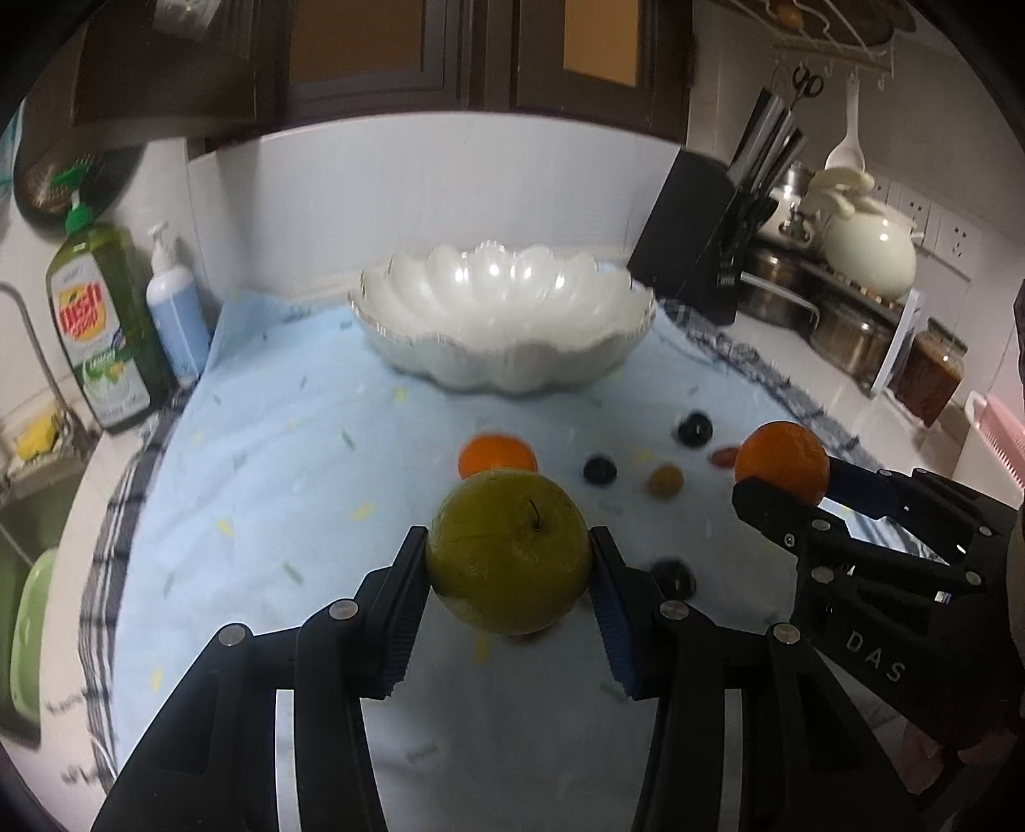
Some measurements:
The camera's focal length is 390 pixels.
How wide do my fingers need to spread to hold the green apple? Round it. Answer in a sentence.
Answer: The physical width of the green apple comes out to 4 centimetres.
Need to know the nearer one: the white scalloped bowl or the light blue cloth seen at (304, 457). Answer in a sentence.
Answer: Of the white scalloped bowl and the light blue cloth seen at (304, 457), nearest the camera position is the light blue cloth.
which is deeper the orange seen at (785, 454) or the green apple
Answer in a sentence.
Answer: Between the orange seen at (785, 454) and the green apple, the greater distance from the camera belongs to the orange.
Tell me how far it is between the light blue cloth seen at (304, 457) and the orange seen at (785, 454). Round it. Answer in a sentence.
Answer: The light blue cloth seen at (304, 457) and the orange seen at (785, 454) sit about 28 centimetres from each other.
